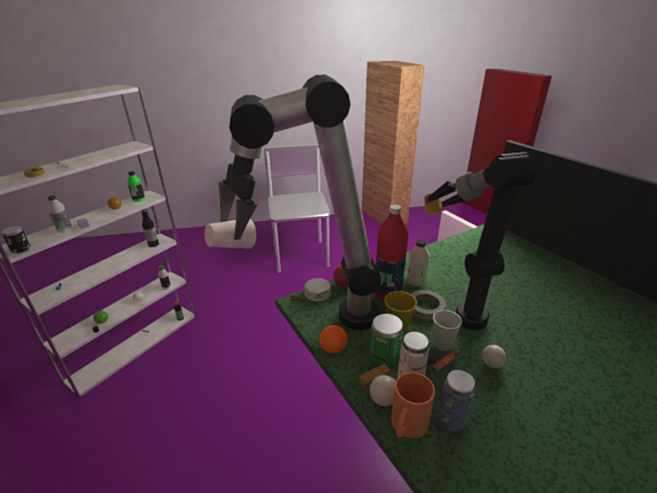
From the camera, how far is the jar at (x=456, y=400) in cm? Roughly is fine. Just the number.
79

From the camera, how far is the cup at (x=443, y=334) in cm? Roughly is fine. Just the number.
100

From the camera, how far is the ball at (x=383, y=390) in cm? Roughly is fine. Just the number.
87

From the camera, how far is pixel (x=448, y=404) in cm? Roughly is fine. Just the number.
81

